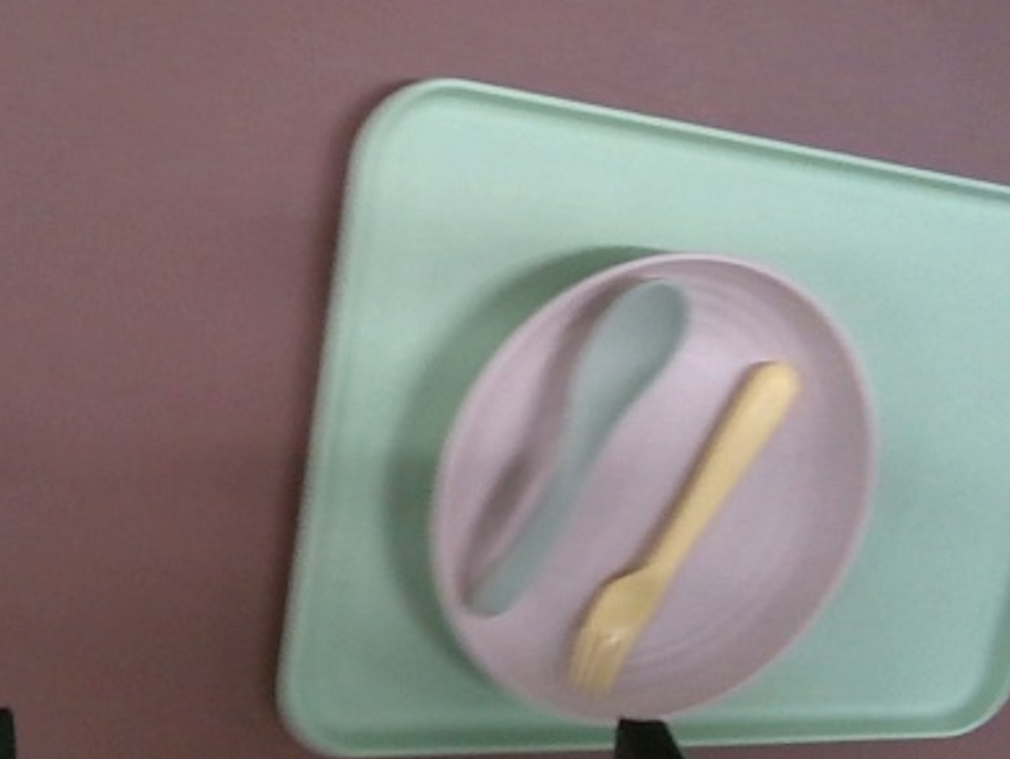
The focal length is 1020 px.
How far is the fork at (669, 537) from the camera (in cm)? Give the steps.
Actual size ~ 15.8 cm
Opposite edges: (575, 685), (782, 361)
Size in the image = sqrt((782 - 575)**2 + (685 - 361)**2) = 384 px
Depth = focal length * actual size / size in the image = 1020 * 15.8 / 384 = 42.0 cm
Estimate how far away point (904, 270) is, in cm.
43.9
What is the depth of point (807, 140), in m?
0.413
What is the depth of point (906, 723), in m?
0.497
